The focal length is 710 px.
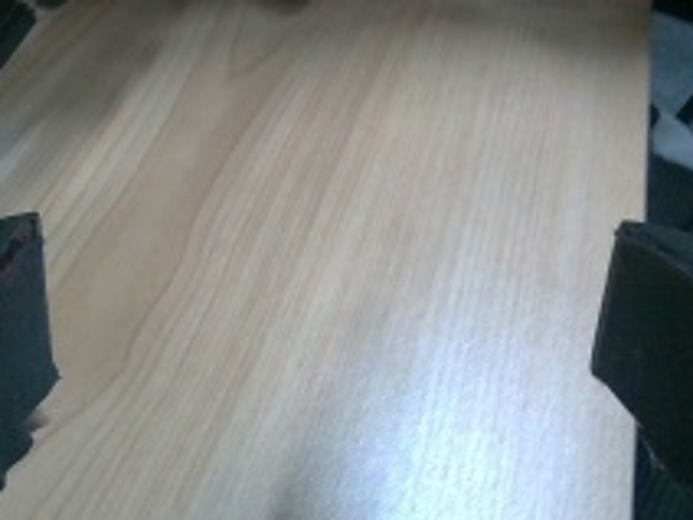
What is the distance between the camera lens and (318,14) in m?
0.24

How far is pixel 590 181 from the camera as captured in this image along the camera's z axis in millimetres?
223

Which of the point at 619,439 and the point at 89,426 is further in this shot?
the point at 619,439

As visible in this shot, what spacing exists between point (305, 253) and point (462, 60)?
10.1 cm

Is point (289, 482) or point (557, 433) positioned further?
point (557, 433)

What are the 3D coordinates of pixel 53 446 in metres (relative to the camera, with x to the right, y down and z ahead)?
(-0.059, 0.038, 0.139)

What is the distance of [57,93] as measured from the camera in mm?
190

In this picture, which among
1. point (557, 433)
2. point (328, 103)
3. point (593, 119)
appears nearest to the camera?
point (557, 433)

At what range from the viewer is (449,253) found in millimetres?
194

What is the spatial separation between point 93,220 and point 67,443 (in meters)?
0.06

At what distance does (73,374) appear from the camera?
14.8 cm

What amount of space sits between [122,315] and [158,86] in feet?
0.25

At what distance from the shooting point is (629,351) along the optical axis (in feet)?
0.32

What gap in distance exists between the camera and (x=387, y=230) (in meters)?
0.19

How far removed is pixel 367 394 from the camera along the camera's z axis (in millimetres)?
164

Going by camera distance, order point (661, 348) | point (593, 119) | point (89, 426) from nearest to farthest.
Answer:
point (661, 348)
point (89, 426)
point (593, 119)

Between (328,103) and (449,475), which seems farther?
(328,103)

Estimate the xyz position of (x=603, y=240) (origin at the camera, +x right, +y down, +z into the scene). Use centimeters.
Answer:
(7.1, -0.6, 21.0)

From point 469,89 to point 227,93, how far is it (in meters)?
0.08

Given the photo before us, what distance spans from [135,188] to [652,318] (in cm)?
12.9

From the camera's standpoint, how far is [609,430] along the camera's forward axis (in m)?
0.17

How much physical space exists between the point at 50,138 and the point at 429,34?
13.2 centimetres

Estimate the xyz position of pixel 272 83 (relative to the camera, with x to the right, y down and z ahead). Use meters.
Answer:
(-0.023, -0.054, 0.214)
